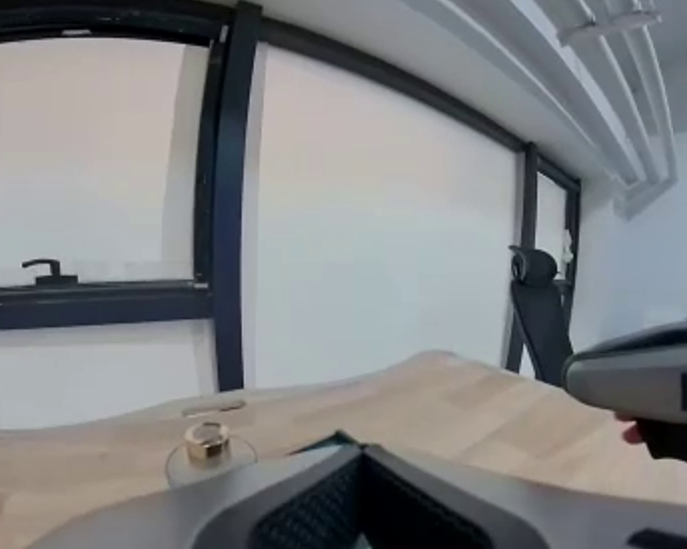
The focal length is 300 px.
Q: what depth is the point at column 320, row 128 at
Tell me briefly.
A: About 95.2 centimetres.
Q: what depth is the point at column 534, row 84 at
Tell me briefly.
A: About 108.2 centimetres.
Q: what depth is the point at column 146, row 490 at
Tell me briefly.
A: About 26.6 centimetres.
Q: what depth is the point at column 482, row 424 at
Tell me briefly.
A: About 44.8 centimetres.
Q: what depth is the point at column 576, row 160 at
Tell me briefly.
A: About 165.0 centimetres.
